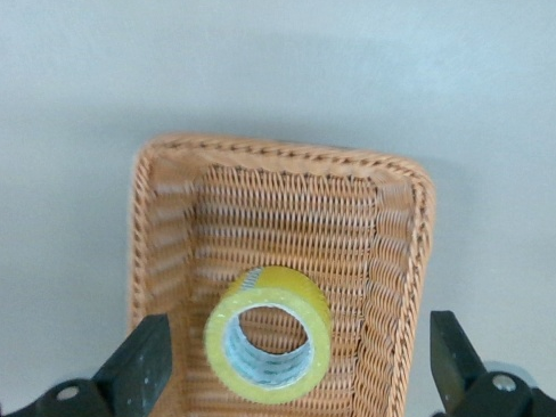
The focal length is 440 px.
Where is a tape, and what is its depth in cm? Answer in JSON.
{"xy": [264, 378], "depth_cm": 40.2}
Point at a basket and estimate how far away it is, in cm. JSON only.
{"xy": [225, 205], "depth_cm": 41.3}
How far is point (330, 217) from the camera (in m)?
0.411
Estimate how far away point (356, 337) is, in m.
0.428
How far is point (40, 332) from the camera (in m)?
0.443
